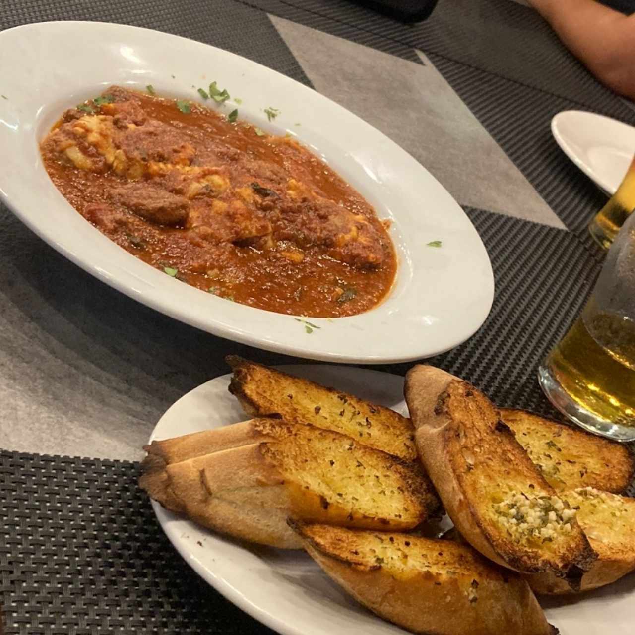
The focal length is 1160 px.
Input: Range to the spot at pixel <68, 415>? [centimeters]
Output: Approximately 48.0 cm.
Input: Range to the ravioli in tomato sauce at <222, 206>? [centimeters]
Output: Approximately 59.3 cm.
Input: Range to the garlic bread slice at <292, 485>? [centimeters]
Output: Approximately 41.7 cm.
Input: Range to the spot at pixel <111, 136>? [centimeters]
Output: Approximately 60.6 cm.
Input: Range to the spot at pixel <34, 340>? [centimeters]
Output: Approximately 50.4 cm.
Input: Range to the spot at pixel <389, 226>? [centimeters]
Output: Approximately 66.8 cm.
